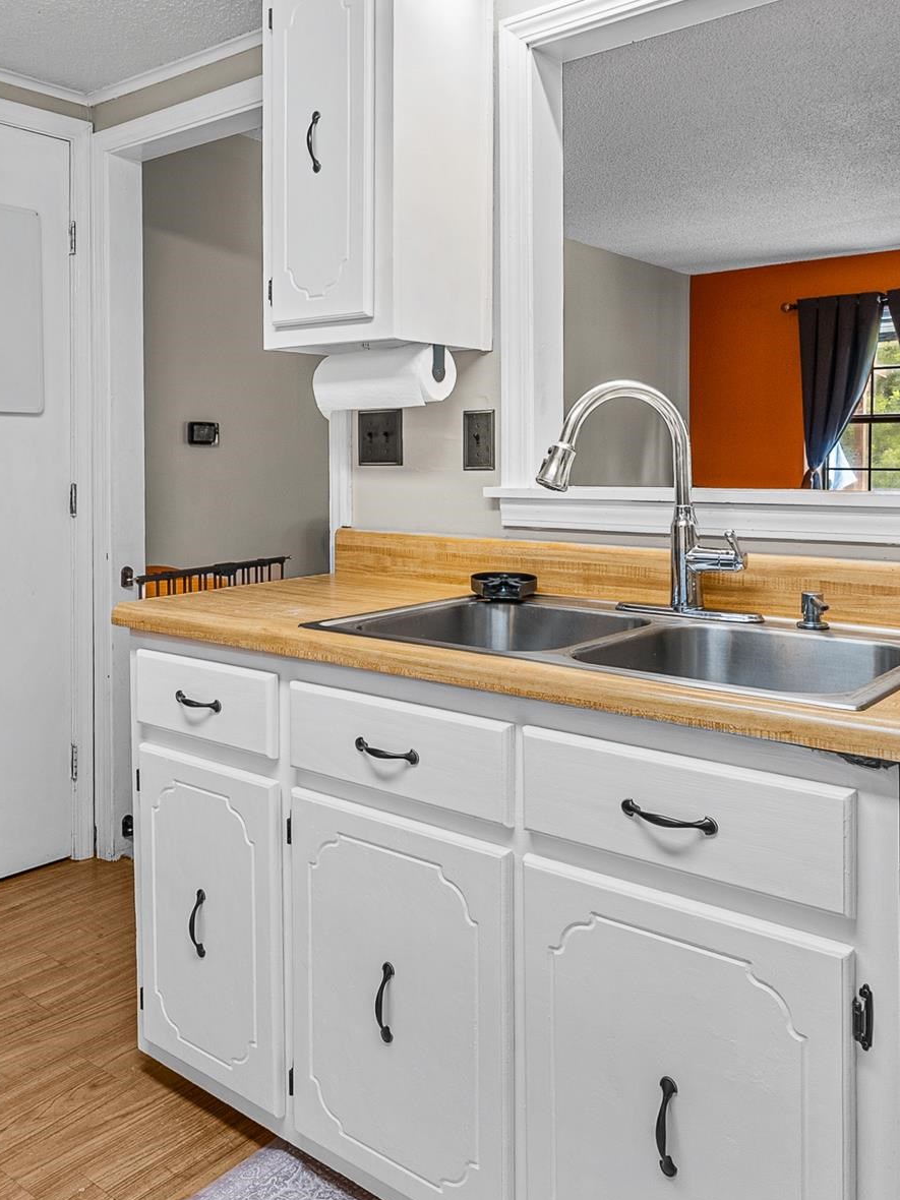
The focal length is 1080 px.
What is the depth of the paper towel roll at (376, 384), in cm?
223.4
